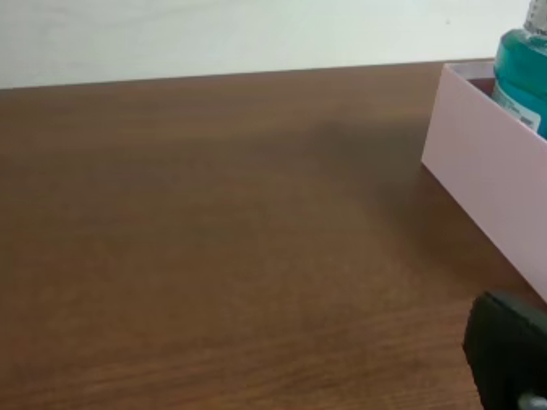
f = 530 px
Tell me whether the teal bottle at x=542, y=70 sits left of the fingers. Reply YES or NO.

NO

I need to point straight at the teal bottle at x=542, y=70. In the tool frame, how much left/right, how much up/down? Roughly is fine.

right 20 cm, down 4 cm

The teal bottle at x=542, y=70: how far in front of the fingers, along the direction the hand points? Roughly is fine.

24 cm

